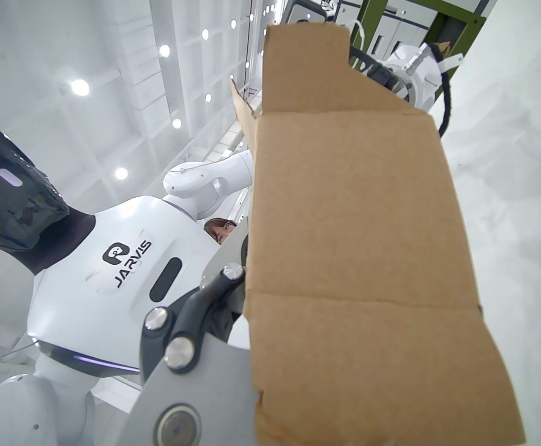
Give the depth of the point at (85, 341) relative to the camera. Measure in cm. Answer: 24.5
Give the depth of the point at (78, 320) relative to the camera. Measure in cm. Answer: 24.7
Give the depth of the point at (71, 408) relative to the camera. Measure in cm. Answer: 24.8
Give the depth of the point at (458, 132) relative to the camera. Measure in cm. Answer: 31.3
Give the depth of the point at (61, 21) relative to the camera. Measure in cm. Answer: 268.4
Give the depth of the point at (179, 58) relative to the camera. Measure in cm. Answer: 442.9
